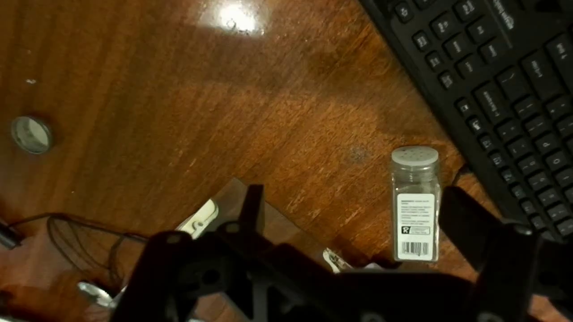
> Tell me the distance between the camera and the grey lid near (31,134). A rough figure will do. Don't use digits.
Three hundred seventy-six millimetres.
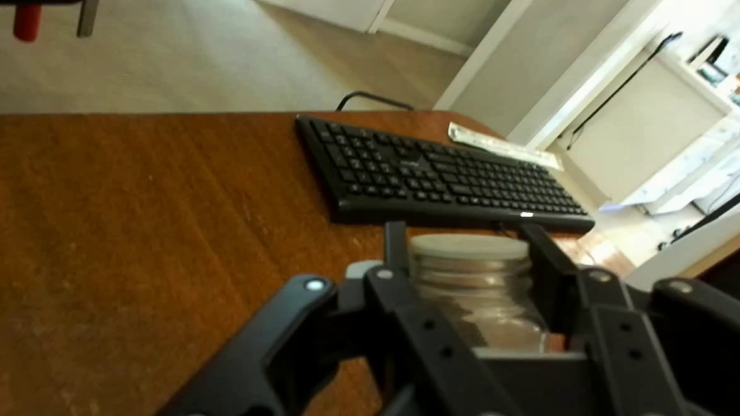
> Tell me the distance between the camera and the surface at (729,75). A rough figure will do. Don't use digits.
Three thousand one hundred three millimetres.
